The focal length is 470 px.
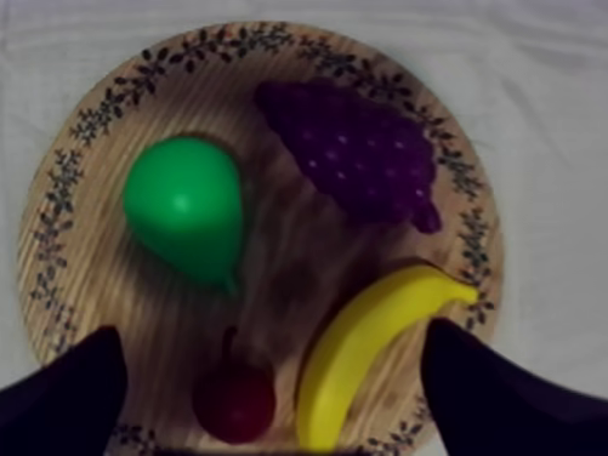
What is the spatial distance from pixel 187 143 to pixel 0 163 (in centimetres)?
13.2

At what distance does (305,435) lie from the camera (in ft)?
0.836

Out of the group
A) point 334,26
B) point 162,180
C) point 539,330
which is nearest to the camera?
point 162,180

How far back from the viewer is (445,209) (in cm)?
28.6

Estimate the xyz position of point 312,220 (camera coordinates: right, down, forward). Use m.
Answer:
(0.005, -0.005, 0.280)

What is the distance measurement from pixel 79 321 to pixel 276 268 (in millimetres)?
122

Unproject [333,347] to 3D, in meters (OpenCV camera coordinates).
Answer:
(0.016, 0.065, 0.252)

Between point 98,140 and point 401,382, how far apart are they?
237 millimetres

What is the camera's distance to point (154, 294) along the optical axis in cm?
26.3

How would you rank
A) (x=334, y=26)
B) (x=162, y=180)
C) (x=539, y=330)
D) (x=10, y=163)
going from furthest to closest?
1. (x=539, y=330)
2. (x=334, y=26)
3. (x=10, y=163)
4. (x=162, y=180)

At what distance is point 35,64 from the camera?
24.7 cm

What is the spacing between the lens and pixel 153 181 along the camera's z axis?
0.709ft

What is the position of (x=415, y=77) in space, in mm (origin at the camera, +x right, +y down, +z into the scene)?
(71, -96, 285)

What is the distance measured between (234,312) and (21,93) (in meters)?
0.191

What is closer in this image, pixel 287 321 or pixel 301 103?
pixel 301 103

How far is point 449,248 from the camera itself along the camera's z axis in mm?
287

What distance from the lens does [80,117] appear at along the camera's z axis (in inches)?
9.76

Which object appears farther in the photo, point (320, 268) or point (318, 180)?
point (320, 268)

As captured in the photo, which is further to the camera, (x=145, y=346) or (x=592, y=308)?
(x=592, y=308)

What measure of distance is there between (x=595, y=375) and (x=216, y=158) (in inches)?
13.37

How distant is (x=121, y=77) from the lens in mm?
254

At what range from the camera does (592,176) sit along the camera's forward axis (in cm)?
31.8

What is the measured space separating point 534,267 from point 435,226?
0.099 meters
